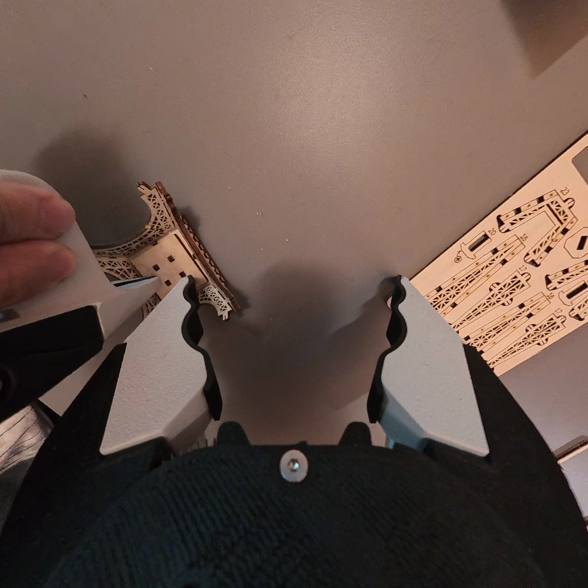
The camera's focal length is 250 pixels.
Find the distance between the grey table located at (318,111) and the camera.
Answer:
4.8 inches
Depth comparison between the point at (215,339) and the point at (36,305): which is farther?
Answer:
the point at (215,339)
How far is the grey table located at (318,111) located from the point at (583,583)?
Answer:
6.5 inches
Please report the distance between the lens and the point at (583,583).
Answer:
1.6 inches
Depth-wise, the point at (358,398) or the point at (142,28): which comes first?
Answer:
the point at (142,28)
